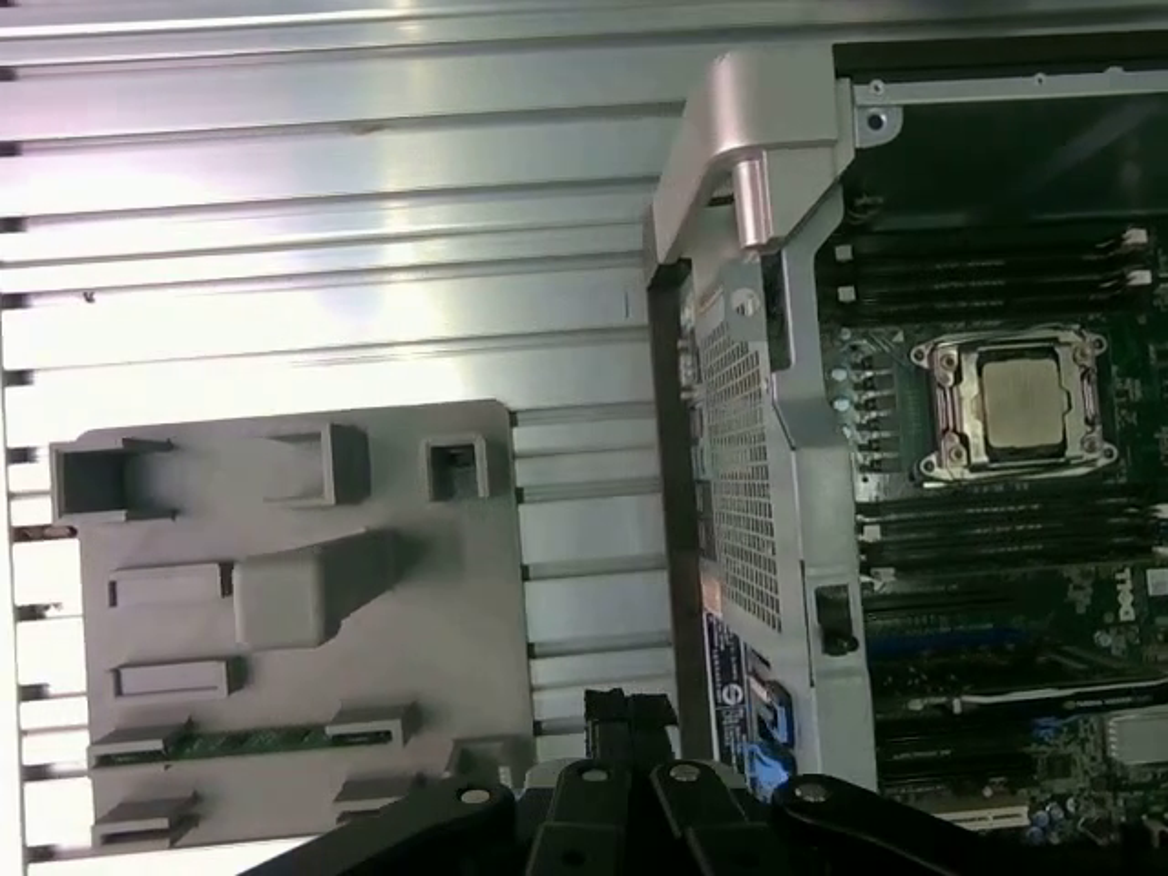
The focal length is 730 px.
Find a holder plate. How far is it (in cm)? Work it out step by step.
Pixel: (457, 619)
Edge pixels: (85, 643), (524, 602)
Size in the image = √((524 - 85)² + (643 - 602)²) = 441 px
Physical size ≈ 21.8 cm
Distance from the camera = focal length × physical size / size in the image = 730 × 21.8 / 441 = 36.1 cm
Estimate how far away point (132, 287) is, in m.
0.370
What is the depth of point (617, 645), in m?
0.370
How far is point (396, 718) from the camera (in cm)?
33.9
